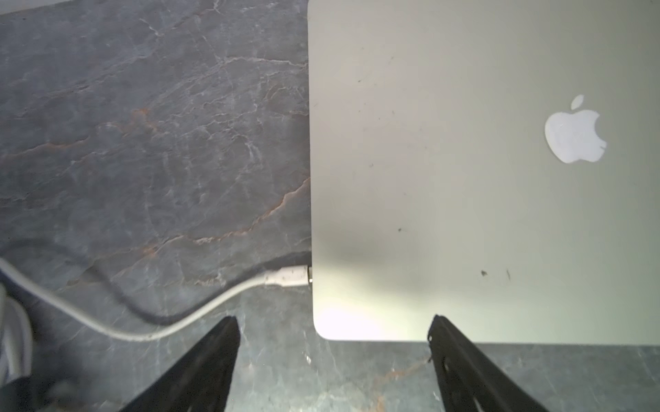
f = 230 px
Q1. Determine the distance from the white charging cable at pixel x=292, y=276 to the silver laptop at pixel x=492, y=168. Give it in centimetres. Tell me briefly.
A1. Best guess: 13.3 centimetres.

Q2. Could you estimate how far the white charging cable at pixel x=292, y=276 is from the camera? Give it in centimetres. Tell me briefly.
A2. The depth is 14.9 centimetres.

